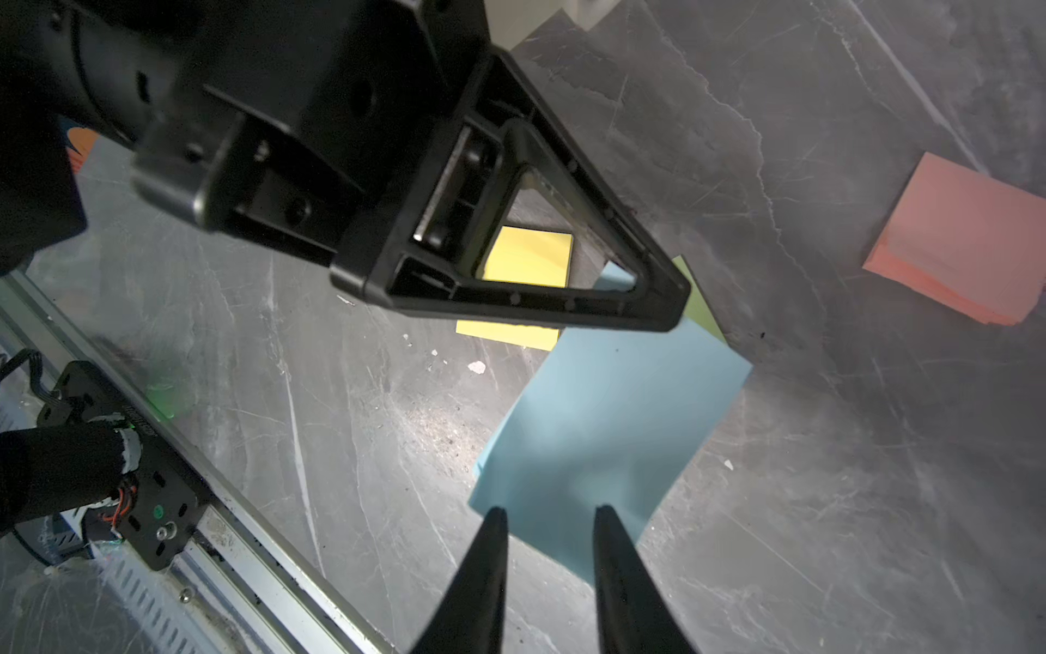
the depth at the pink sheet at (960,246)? 20.8 cm, roughly.
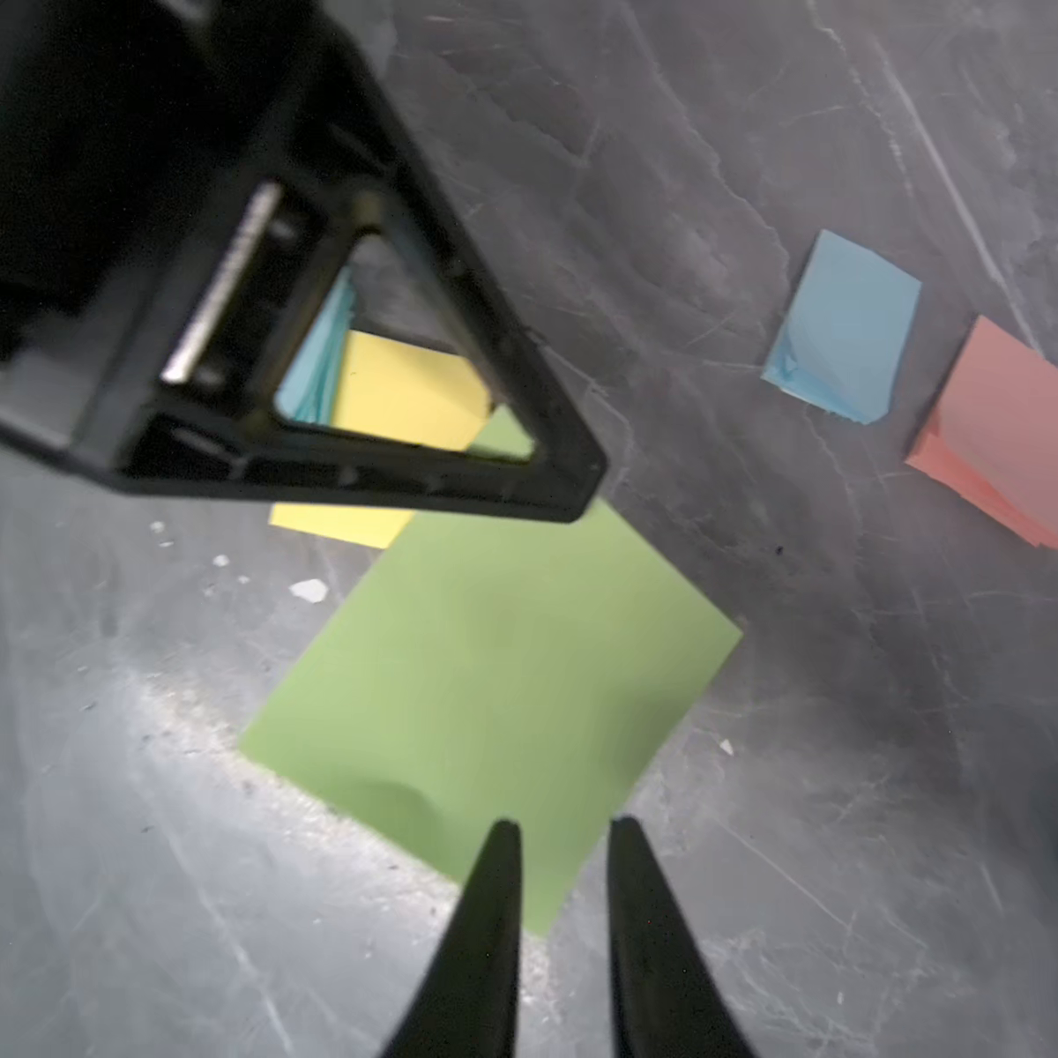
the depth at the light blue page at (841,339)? 25.1 cm, roughly.
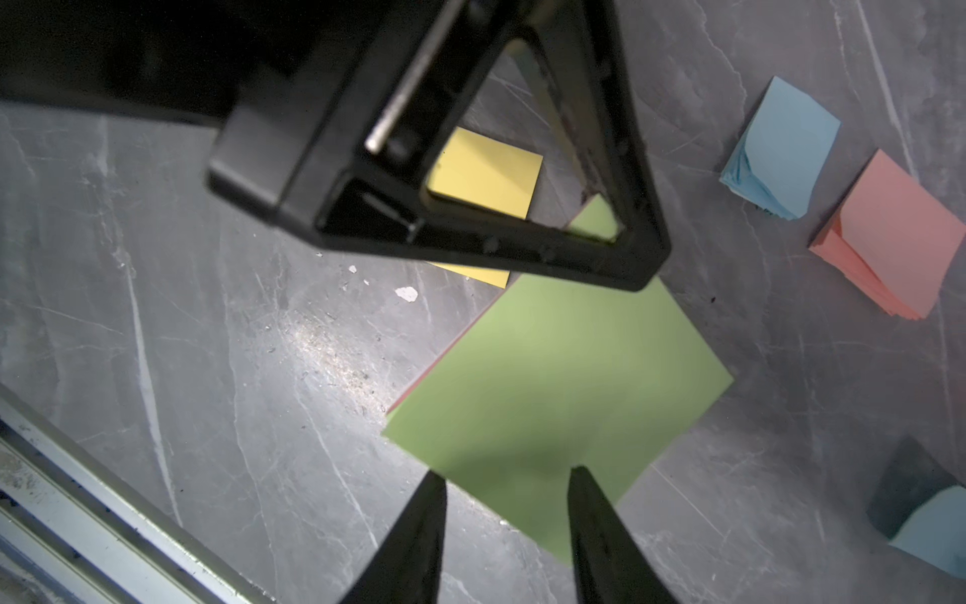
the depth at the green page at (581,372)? 9.1 cm, roughly.
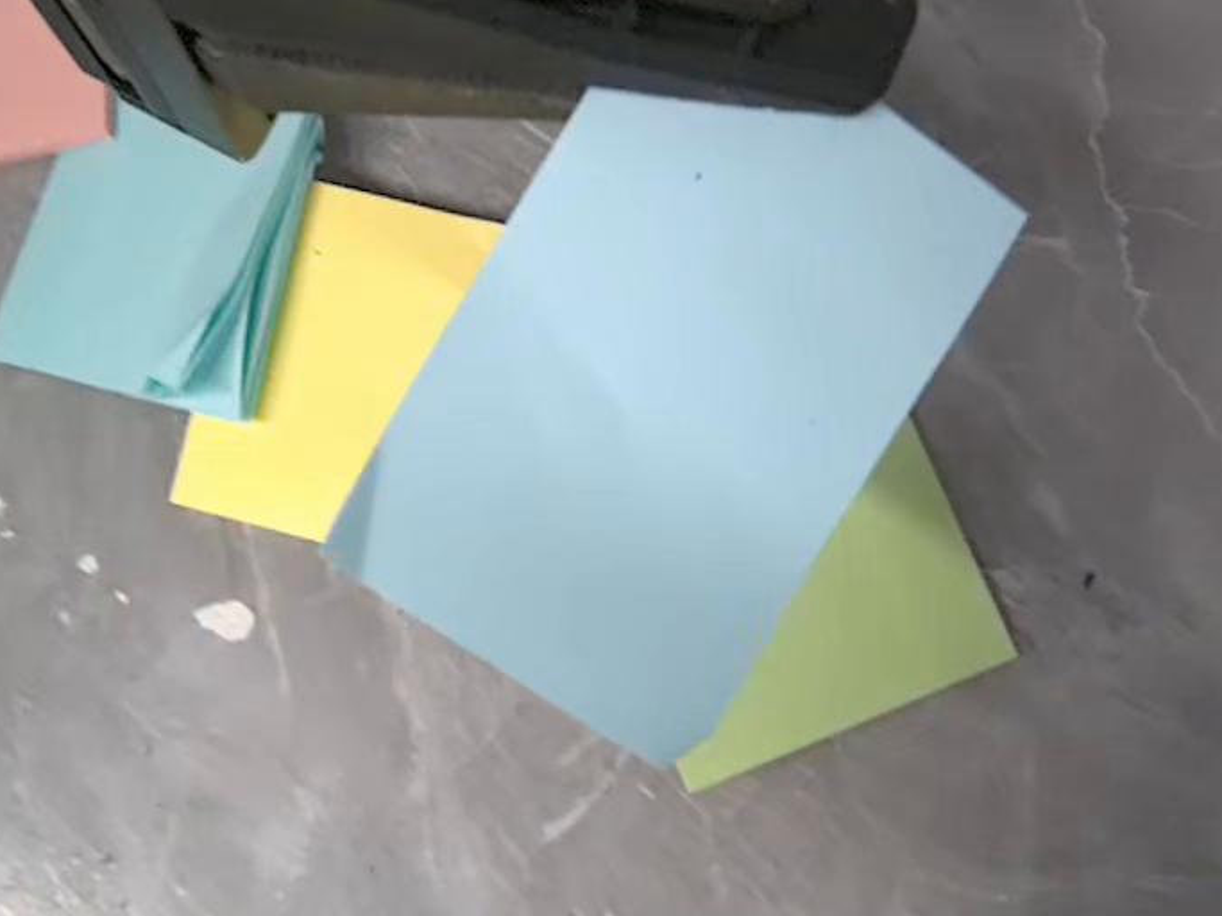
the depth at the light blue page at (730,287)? 13.9 cm, roughly.
